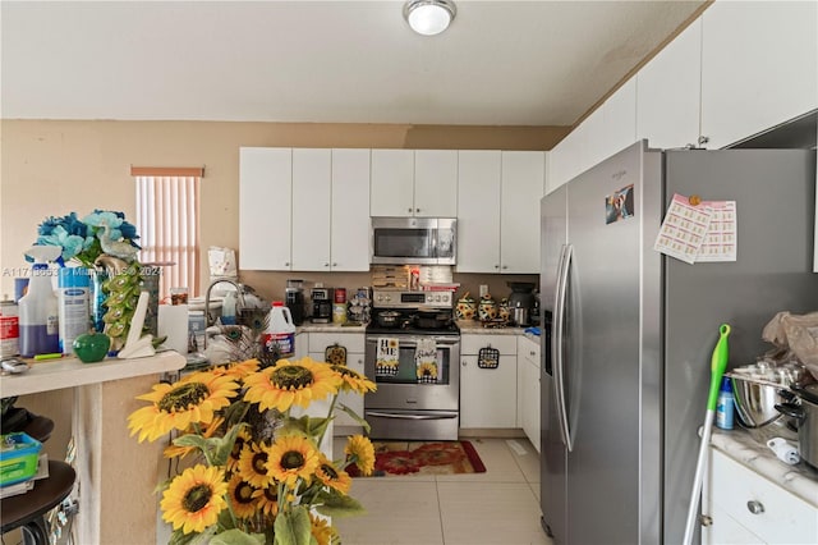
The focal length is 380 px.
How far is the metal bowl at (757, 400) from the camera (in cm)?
97.3
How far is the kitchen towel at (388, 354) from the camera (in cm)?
291.4
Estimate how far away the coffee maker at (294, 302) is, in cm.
326.0
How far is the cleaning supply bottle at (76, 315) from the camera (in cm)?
92.6
